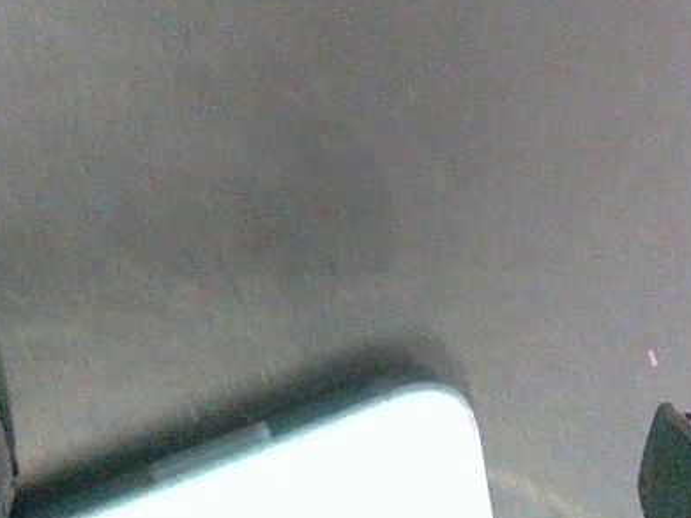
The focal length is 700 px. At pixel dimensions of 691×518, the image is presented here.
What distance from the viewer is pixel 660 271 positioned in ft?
0.456

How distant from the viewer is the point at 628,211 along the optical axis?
0.132m

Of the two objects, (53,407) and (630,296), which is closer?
(53,407)

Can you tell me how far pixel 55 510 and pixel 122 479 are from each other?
0.010m

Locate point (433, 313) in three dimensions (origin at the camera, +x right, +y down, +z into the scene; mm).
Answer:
(15, 9, 121)

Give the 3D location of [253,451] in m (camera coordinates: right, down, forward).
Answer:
(-0.014, 0.029, 0.106)

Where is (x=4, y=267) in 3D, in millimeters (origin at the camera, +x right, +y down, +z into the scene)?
(-46, 1, 93)

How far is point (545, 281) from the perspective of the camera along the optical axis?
129 millimetres

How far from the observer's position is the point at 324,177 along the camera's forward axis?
0.353ft

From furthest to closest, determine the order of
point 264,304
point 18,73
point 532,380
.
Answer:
point 532,380 → point 264,304 → point 18,73

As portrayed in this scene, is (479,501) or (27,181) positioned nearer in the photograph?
(27,181)

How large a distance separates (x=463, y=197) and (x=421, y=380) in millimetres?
32

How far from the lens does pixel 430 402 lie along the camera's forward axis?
0.116 metres

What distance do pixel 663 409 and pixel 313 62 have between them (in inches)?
2.70

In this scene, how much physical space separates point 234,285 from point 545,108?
61 millimetres

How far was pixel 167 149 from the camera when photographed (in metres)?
0.098

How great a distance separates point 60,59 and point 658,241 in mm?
112

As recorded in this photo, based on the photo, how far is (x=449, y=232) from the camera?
0.119 m

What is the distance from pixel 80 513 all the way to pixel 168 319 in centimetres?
3.0

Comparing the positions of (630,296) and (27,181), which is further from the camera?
(630,296)

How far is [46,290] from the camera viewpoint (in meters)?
0.096

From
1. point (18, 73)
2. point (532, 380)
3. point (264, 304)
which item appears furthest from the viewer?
point (532, 380)

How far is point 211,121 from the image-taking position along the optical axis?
0.325 feet
